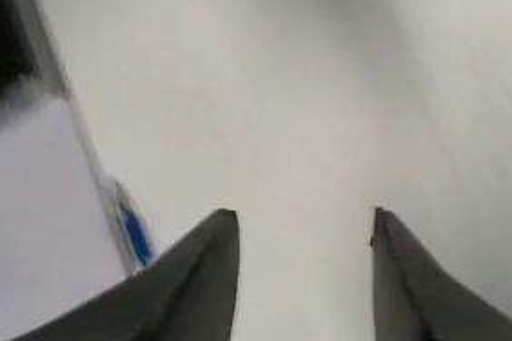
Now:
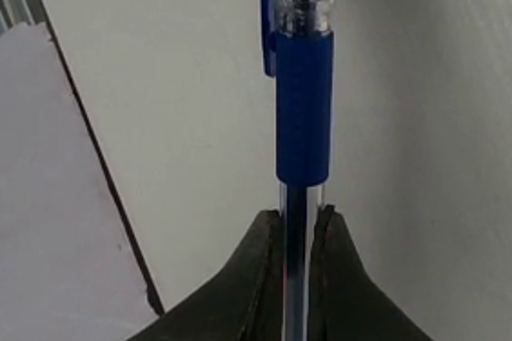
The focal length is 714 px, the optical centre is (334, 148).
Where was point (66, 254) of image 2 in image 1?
[78, 295]
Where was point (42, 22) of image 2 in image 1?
[66, 93]
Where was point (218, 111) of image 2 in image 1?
[201, 149]
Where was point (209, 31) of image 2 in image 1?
[193, 83]
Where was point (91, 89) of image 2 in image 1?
[102, 144]
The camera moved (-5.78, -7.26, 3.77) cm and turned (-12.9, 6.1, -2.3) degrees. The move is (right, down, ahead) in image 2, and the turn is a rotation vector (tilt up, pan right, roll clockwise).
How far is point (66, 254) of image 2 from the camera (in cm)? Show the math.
In image 1: (78, 295)
Lens distortion: small
Corrected for the turn = (78, 295) rotated by (12.9, -6.1, 2.3) degrees = (-8, 123)
Shift in y = 123 - 254 = -131 px
Pixels from centre = 123 - 148 = -25 px
Depth = (focal length · move down - pixels from centre · move ahead) / shift = (714 · (-7.26) - (-25) · 3.77) / (-131) = (-5183.64 - (-94.25)) / (-131) = -5089.39 / (-131) = 38.9 cm
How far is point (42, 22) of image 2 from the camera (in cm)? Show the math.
In image 1: (66, 93)
Lens distortion: small
Corrected for the turn = (66, 93) rotated by (12.9, -6.1, 2.3) degrees = (-34, -95)
Shift in y = -95 - 22 = -117 px
Pixels from centre = -95 - 148 = -243 px
Depth = (focal length · move down - pixels from centre · move ahead) / shift = (714 · (-7.26) - (-243) · 3.77) / (-117) = (-5183.64 - (-916.11)) / (-117) = -4267.53 / (-117) = 36.5 cm
